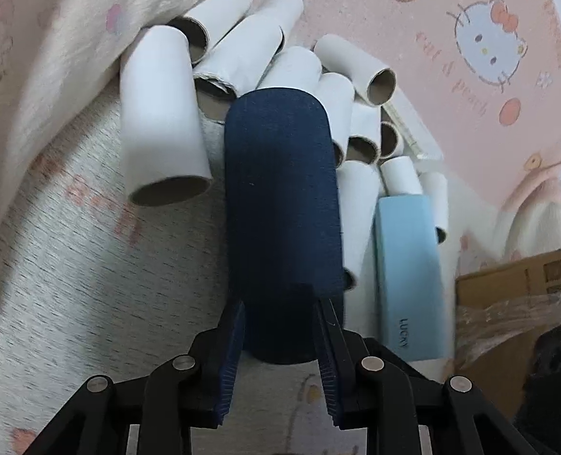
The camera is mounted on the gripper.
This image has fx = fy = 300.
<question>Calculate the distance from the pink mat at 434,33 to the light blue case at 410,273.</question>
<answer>0.349 metres</answer>
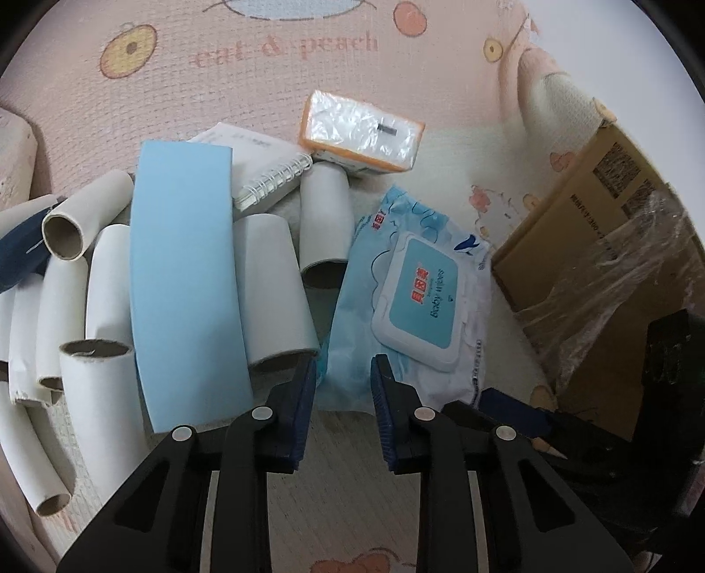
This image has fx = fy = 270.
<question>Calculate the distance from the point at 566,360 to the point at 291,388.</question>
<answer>0.219 metres</answer>
